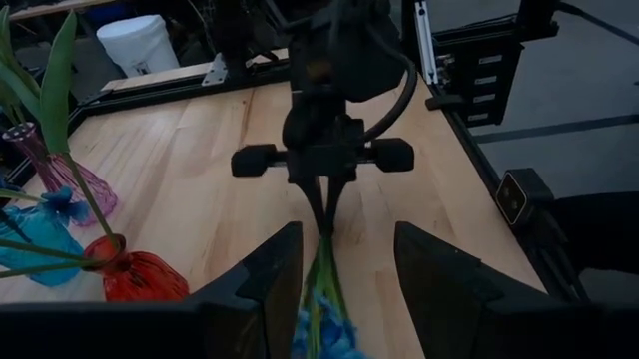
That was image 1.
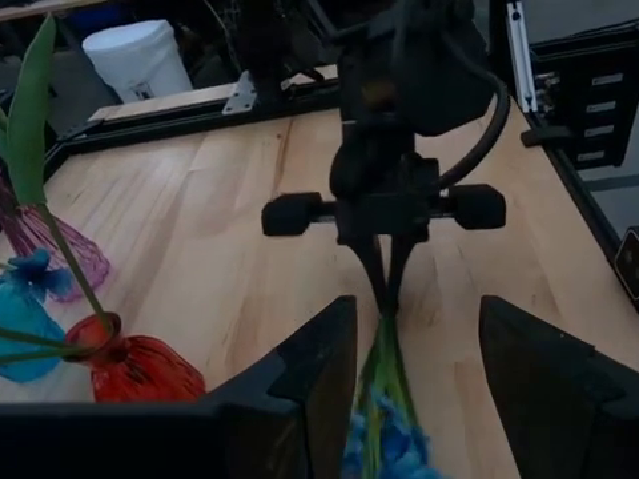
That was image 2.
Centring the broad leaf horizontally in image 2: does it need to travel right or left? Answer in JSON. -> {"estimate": "right"}
